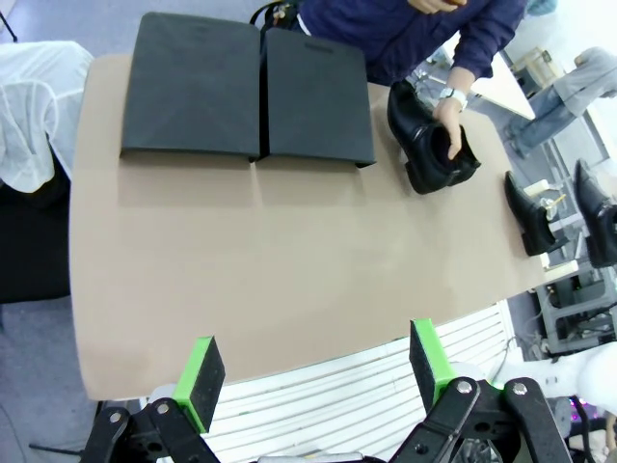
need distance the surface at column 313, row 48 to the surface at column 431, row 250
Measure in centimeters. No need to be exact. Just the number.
48
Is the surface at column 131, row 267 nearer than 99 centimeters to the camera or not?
Yes.
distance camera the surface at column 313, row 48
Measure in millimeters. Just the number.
593
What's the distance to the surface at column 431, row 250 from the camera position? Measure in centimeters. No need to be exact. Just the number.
73
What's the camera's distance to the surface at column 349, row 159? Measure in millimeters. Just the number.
616
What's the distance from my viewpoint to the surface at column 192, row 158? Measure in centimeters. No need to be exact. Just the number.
55
